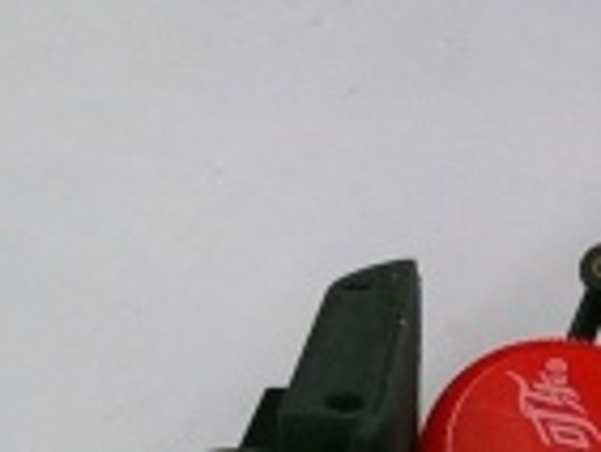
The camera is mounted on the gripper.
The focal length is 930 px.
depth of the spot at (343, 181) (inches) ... 14.7
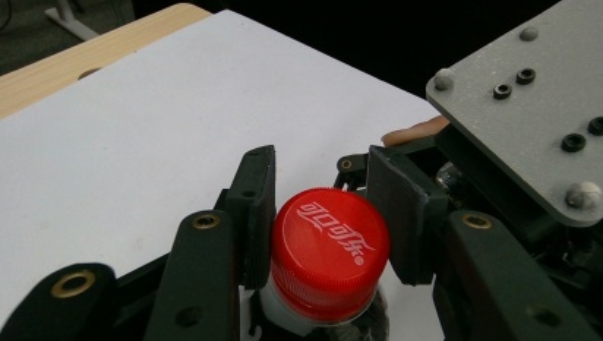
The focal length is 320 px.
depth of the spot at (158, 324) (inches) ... 1.9
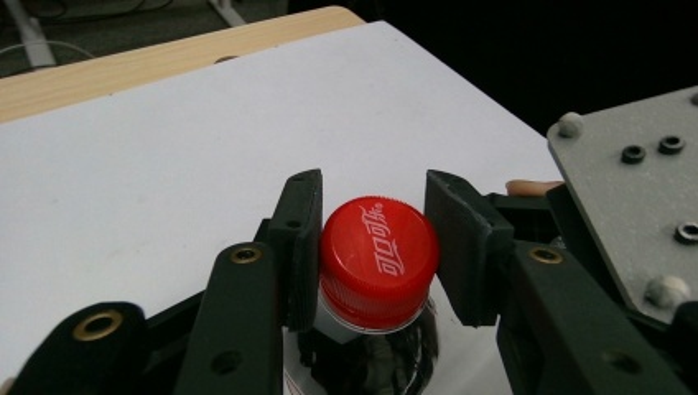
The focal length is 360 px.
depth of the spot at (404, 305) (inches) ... 3.3
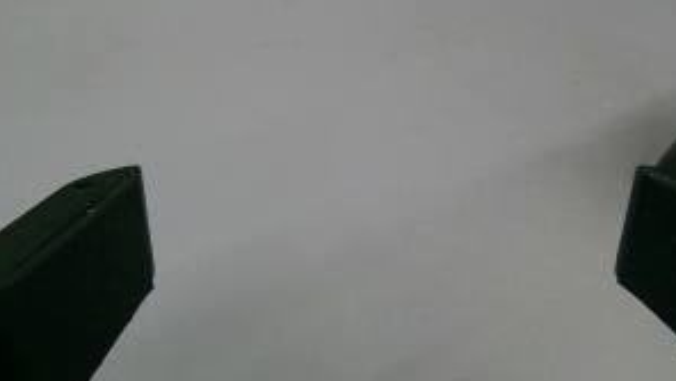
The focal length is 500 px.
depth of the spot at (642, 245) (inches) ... 3.4
